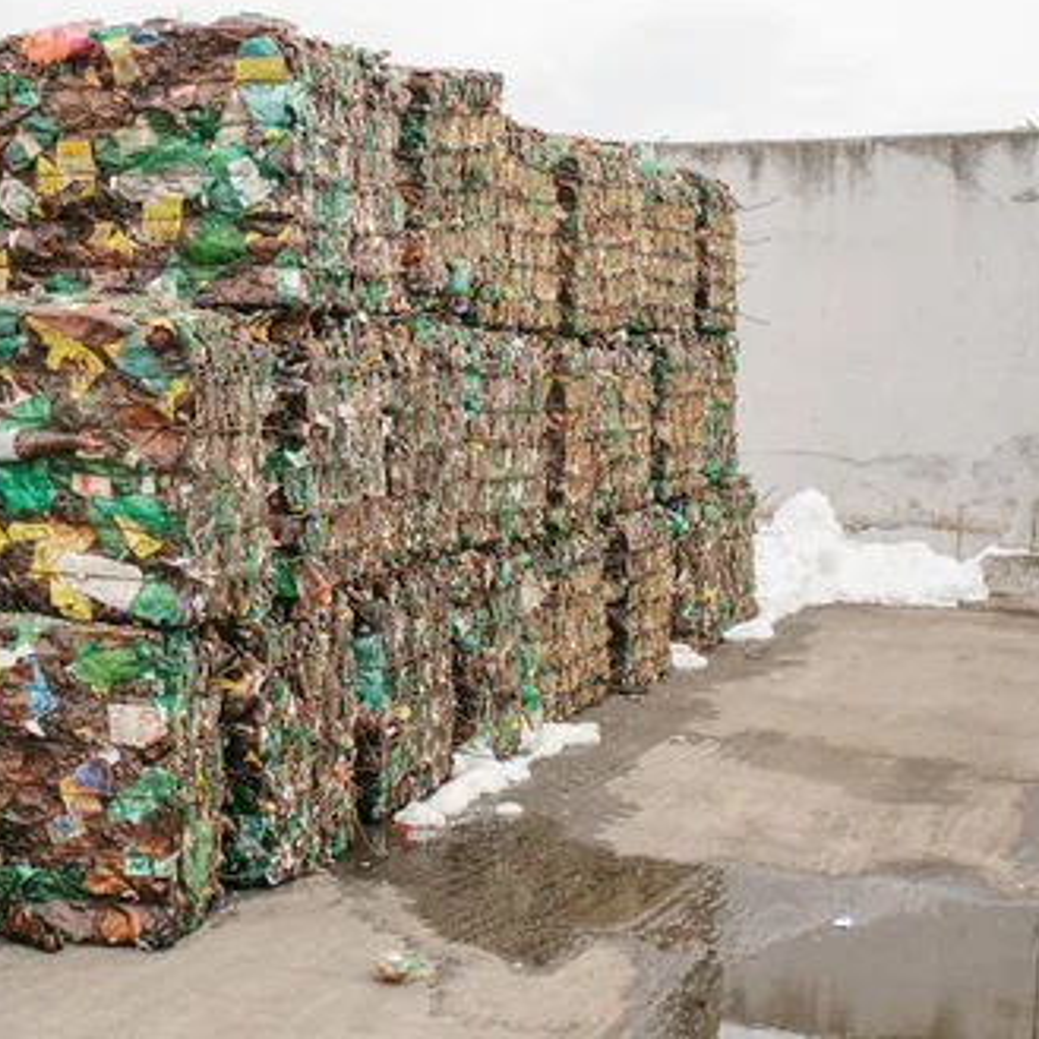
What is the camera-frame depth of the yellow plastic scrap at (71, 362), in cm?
685.5
